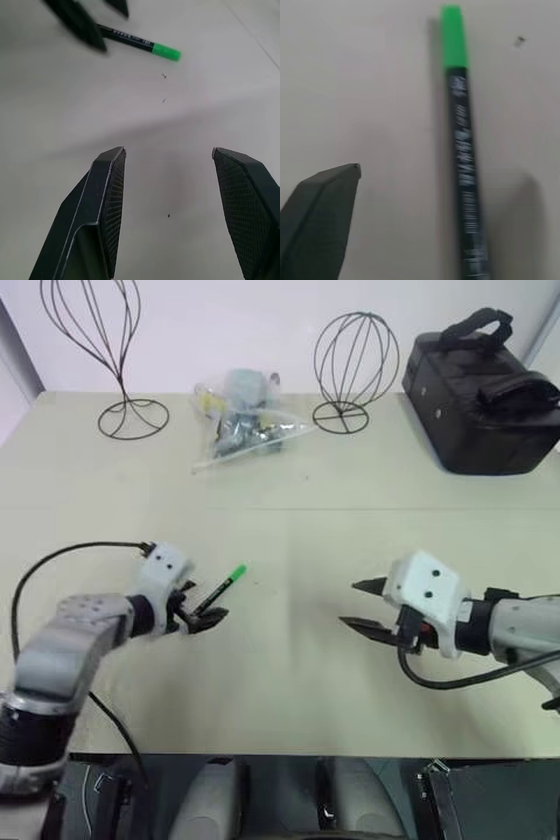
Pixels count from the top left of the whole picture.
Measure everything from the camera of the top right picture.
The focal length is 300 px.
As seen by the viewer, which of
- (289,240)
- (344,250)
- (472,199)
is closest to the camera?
(289,240)

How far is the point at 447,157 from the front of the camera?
12.5cm

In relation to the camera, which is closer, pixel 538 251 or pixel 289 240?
pixel 289 240

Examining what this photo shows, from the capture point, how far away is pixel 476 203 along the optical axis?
111 mm

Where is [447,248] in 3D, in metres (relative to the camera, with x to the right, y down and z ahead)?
(0.010, 0.041, 0.111)

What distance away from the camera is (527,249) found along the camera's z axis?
0.355 ft

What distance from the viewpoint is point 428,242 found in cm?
11.0

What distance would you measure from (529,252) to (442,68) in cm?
8.6

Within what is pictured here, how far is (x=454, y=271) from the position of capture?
0.11 metres

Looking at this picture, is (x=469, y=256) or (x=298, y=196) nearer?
(x=298, y=196)

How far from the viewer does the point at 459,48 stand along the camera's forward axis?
131 millimetres

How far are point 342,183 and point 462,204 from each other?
47 millimetres

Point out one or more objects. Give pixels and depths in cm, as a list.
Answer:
- marker [464,196]: 11.2 cm

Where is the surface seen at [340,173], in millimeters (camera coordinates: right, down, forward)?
(-22, 9, 85)

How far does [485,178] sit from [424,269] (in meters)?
0.04

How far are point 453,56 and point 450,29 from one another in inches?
0.54

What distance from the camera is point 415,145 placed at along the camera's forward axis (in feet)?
0.41

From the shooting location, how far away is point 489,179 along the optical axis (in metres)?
0.12
